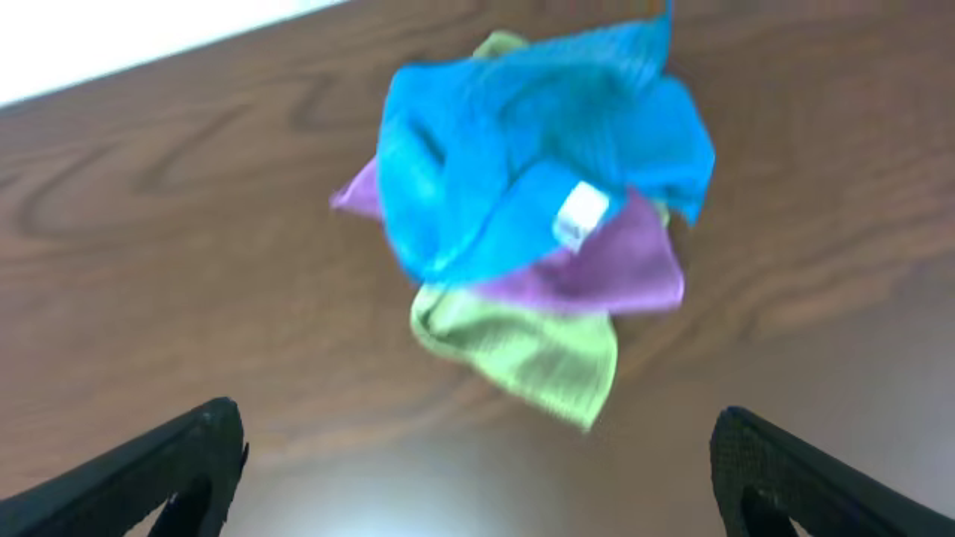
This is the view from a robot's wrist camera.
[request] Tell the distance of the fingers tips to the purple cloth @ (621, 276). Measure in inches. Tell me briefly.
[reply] Looks like 9.2 inches.
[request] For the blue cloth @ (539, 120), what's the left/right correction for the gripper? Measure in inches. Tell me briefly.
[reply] Something like 1.6 inches to the right.
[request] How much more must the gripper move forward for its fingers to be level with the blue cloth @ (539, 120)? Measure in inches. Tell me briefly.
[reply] 9.7 inches.
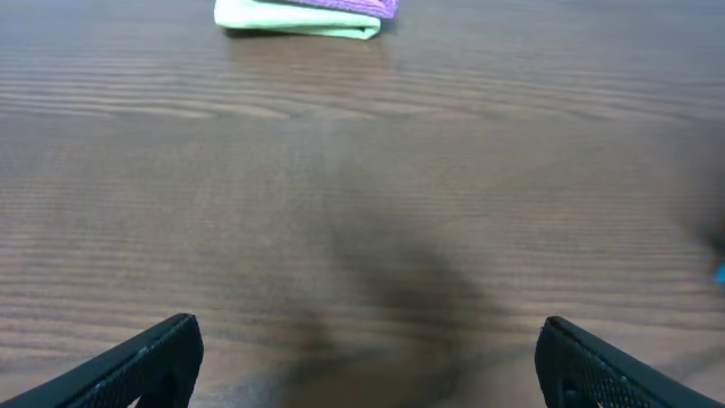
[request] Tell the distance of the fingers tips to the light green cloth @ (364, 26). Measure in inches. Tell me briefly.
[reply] Looks like 13.1 inches.
